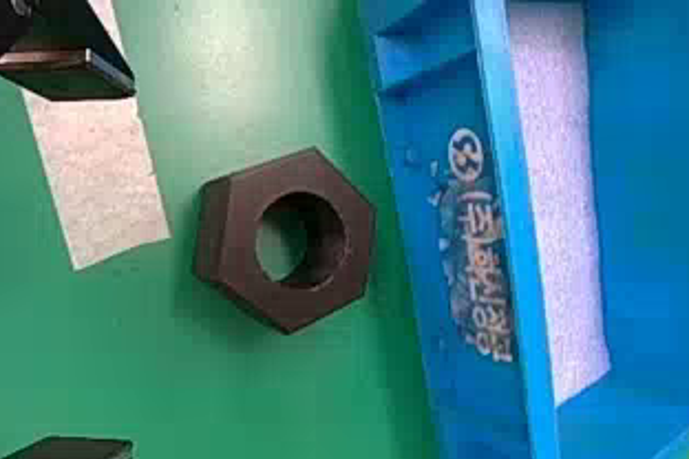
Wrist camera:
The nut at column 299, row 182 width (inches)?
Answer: roughly 3.9 in
